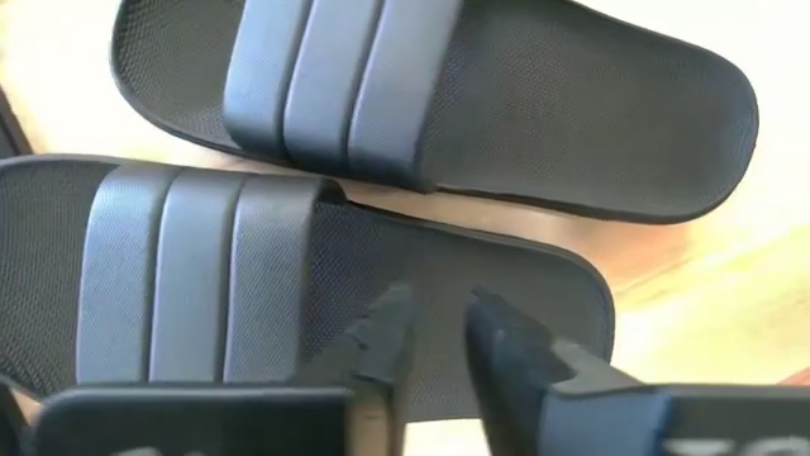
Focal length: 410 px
Sweeping a sheet leftward across the whole view, which ends up covered last: the black slide @ (515, 100) or the strap @ (215, 226)?
Answer:
the strap
Suppose the black slide @ (515, 100) and the strap @ (215, 226) switched positions. On which side of the strap @ (215, 226) would the black slide @ (515, 100) then be, right or left?
Answer:
left
